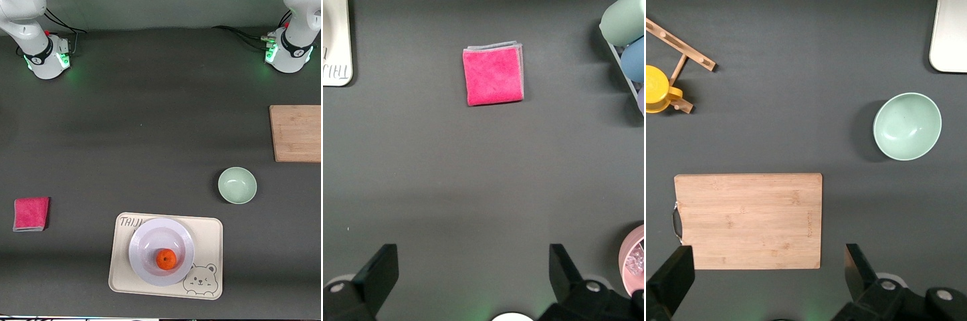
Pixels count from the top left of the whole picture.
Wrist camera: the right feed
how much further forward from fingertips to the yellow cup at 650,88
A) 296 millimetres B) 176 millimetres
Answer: A
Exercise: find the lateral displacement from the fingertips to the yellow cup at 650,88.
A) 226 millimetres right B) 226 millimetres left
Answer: B
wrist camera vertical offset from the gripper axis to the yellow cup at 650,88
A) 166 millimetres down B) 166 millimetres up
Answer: B
